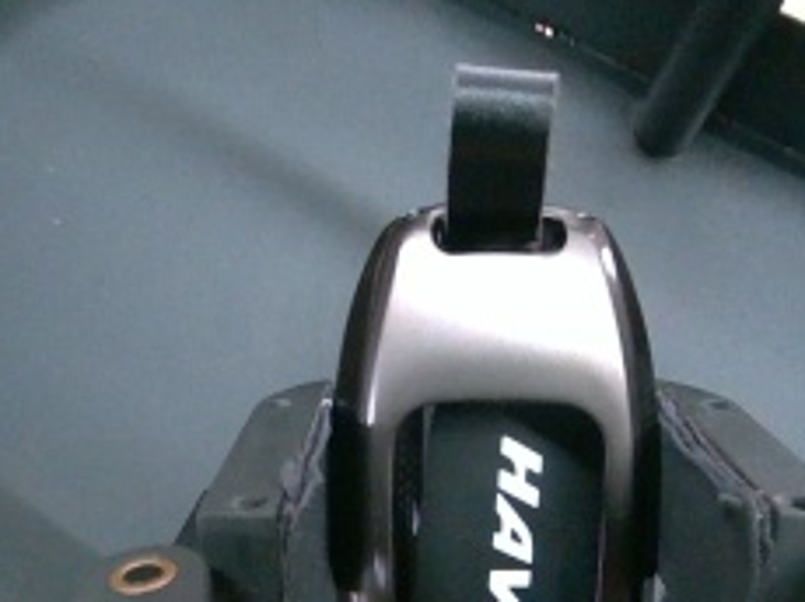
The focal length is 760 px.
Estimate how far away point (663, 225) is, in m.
0.150
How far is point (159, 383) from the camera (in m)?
0.144
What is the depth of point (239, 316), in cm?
14.7
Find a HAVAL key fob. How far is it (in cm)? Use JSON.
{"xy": [491, 418], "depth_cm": 8.8}
